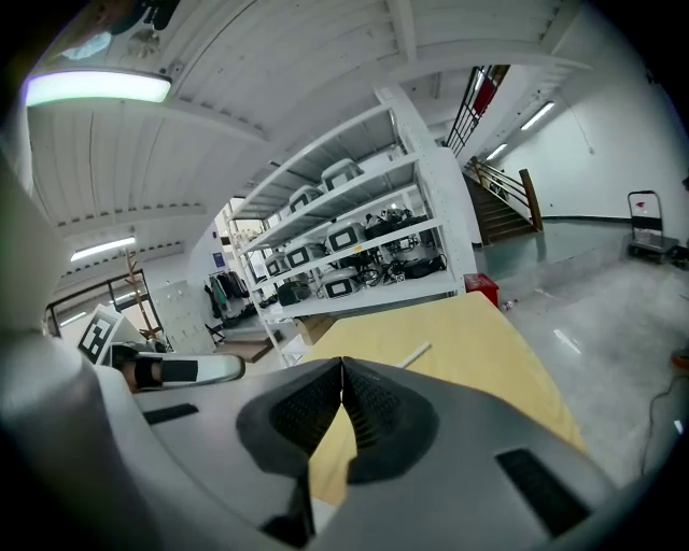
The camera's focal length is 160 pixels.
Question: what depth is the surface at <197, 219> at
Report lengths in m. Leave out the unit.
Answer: 2.504

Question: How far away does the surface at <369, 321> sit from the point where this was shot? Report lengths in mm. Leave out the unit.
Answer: 621

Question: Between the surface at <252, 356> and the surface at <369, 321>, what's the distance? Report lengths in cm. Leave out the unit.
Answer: 237.4

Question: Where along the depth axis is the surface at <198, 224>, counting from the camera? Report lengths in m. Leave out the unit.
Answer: 2.703

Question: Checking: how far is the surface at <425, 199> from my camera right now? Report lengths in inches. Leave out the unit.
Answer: 50.6

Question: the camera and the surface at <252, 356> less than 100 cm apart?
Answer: no

